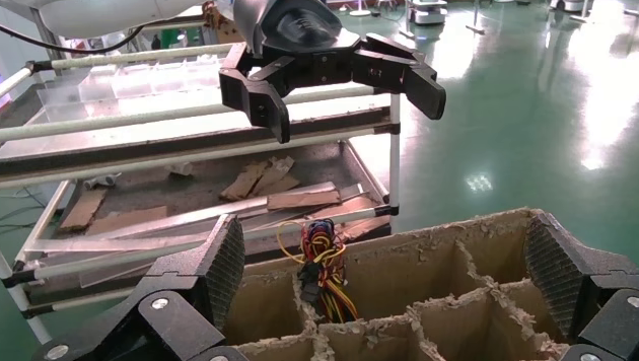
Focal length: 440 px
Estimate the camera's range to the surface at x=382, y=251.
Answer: 49.4 centimeters from the camera.
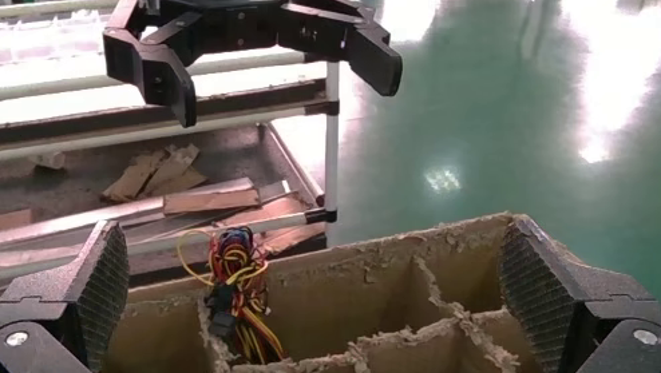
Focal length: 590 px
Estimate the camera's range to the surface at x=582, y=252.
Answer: 218.8 centimeters from the camera.
